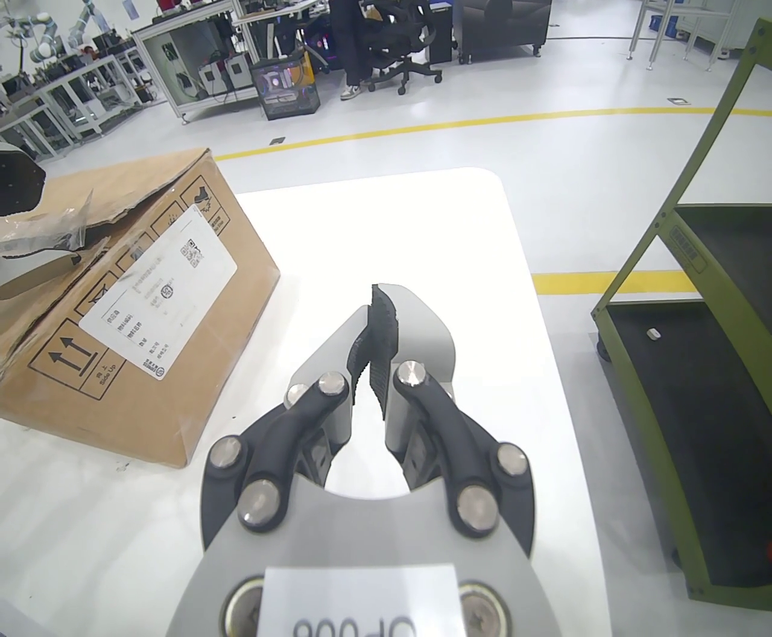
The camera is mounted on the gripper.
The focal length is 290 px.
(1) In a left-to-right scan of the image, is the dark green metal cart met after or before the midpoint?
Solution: after
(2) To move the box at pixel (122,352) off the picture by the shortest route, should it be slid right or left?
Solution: left
